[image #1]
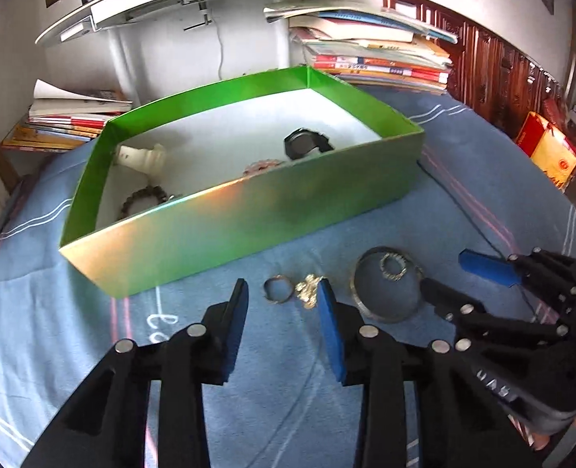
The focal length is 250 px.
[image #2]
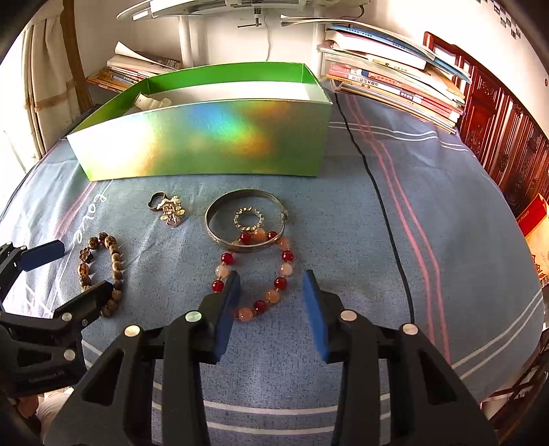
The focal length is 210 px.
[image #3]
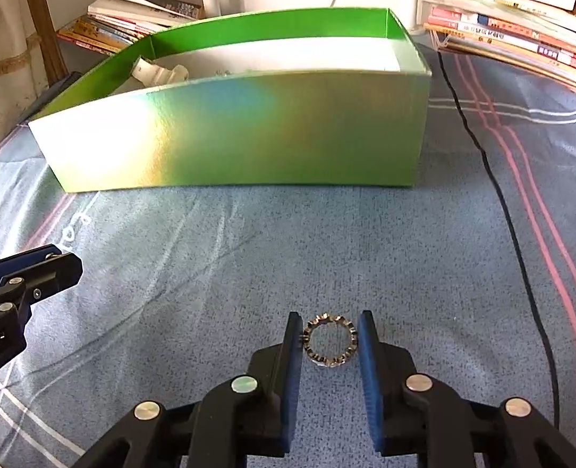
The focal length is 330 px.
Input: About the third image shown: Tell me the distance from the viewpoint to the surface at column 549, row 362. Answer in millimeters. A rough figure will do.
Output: 101
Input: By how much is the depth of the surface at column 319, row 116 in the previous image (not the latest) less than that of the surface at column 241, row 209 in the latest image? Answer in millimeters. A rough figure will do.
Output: 51
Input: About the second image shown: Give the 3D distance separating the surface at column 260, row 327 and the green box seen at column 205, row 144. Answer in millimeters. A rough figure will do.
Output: 143
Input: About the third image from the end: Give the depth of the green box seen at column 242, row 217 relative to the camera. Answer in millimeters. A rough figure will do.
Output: 147
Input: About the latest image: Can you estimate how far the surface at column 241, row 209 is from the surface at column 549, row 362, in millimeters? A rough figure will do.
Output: 181
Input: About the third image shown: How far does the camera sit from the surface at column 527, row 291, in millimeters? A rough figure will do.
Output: 127
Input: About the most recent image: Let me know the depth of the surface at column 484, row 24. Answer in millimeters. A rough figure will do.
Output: 262
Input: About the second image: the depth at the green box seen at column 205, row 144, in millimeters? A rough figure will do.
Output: 161
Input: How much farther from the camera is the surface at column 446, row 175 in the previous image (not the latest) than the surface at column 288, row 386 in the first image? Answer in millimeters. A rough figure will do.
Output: 78
